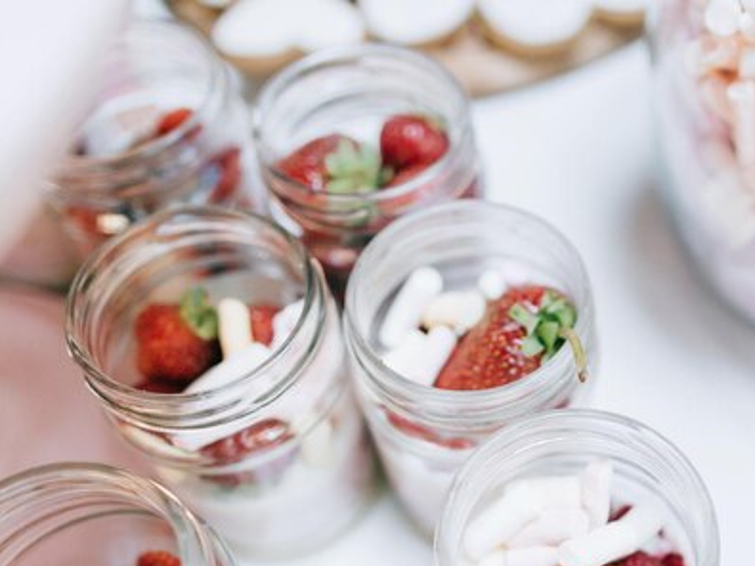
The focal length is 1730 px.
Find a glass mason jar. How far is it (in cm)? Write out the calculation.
Pixel: (251, 417)
Opposite edges: (136, 226), (327, 540)
Apparent size = √((327 - 136)² + (540 - 226)²) = 368 px
Actual size ≈ 10.3 cm
Distance = focal length × actual size / apparent size = 1730 × 10.3 / 368 = 48.4 cm
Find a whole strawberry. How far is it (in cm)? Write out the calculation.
Pixel: (513, 341)
Opposite edges: (436, 385), (572, 306)
Apparent size = √((572 - 436)² + (385 - 306)²) = 157 px
Actual size ≈ 4.3 cm
Distance = focal length × actual size / apparent size = 1730 × 4.3 / 157 = 47.4 cm
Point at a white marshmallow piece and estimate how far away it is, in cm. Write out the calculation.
Pixel: (518, 511)
Opposite edges: (463, 544), (578, 477)
Apparent size = √((578 - 463)² + (544 - 477)²) = 133 px
Actual size ≈ 3.6 cm
Distance = focal length × actual size / apparent size = 1730 × 3.6 / 133 = 46.8 cm
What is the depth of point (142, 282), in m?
0.50
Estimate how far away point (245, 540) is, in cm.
50.0
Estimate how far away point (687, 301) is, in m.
0.55
